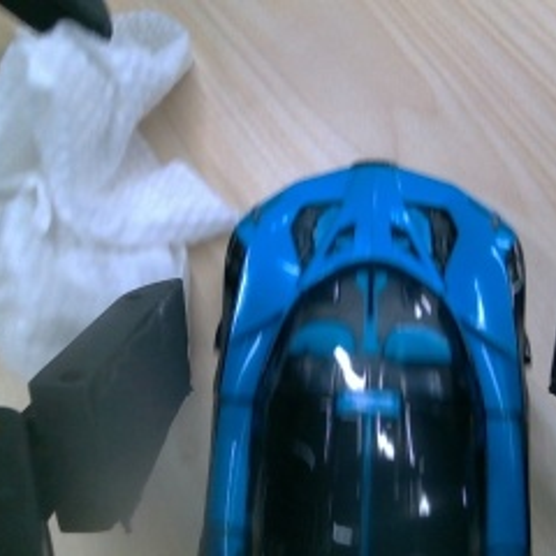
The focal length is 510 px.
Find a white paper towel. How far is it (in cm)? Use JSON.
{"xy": [35, 193], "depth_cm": 12.3}
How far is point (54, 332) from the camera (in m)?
0.11
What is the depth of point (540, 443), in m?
0.12
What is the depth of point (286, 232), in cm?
11.7
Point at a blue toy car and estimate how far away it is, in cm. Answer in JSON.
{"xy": [369, 450], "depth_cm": 8.8}
